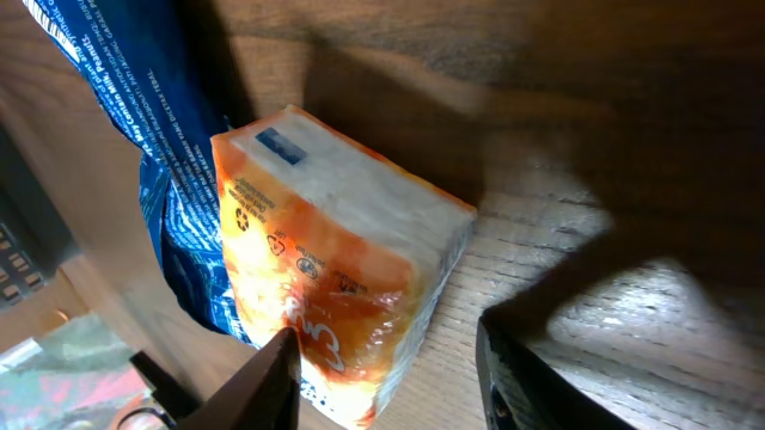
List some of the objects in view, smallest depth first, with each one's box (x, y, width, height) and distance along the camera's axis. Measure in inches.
1. orange and white packet: [212, 106, 264, 323]; 2.8 in
2. blue plastic wrapper: [23, 0, 226, 343]; 3.6 in
3. clear plastic bag: [0, 314, 151, 116]; 32.5 in

